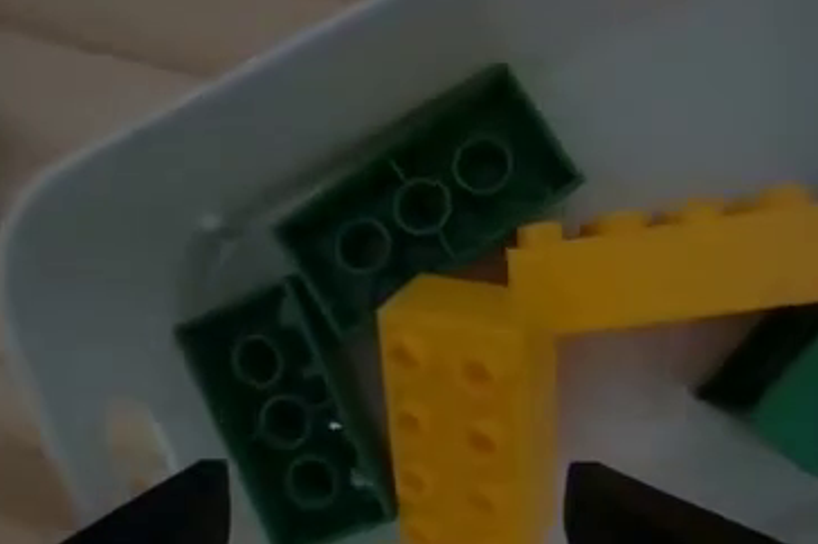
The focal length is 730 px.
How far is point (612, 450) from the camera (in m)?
0.185
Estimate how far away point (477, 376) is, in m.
0.144
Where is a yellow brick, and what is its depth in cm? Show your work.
Pixel: (711, 261)
Edge pixels: (672, 209), (687, 318)
Span in pixels = sqrt((687 - 672)^2 + (318 - 209)^2) = 110 px
Physical span ≈ 2.3 cm
Depth = focal length * physical span / span in pixels = 730 * 2.3 / 110 = 15.3 cm
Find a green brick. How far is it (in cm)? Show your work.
Pixel: (466, 171)
Edge pixels: (306, 279), (542, 122)
Span in pixels = sqrt((542 - 306)^2 + (279 - 122)^2) = 283 px
Physical span ≈ 6.3 cm
Depth = focal length * physical span / span in pixels = 730 * 6.3 / 283 = 16.3 cm
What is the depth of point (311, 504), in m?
0.178
